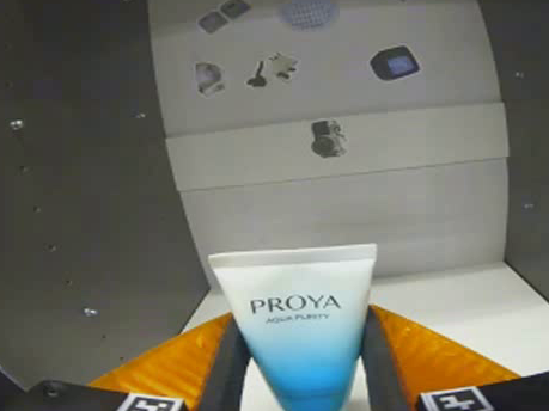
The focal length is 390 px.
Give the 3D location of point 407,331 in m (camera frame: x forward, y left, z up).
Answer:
(0.123, -0.045, -0.050)

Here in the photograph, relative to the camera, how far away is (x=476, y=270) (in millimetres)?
434

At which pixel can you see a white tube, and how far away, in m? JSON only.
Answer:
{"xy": [302, 333], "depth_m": 0.126}

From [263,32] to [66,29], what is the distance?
227 millimetres

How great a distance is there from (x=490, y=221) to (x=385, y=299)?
6.72 inches

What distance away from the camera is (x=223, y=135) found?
443 mm

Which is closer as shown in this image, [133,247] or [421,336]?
[421,336]

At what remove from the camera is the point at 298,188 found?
17.65 inches

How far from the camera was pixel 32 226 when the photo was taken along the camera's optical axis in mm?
232

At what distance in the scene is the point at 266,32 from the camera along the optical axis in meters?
0.409

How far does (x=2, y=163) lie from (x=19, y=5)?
13.6 cm

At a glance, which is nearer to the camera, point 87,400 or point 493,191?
point 87,400

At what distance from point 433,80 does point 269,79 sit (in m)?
0.188

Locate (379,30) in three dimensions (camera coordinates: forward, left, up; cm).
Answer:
(38.9, -11.7, 22.6)

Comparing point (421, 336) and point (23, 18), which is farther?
point (23, 18)

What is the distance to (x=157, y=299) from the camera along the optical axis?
0.376 meters

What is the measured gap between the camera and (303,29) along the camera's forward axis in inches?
15.83

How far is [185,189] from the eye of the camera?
46.7 cm

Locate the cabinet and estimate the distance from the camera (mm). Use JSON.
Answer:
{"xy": [53, 130], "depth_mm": 260}
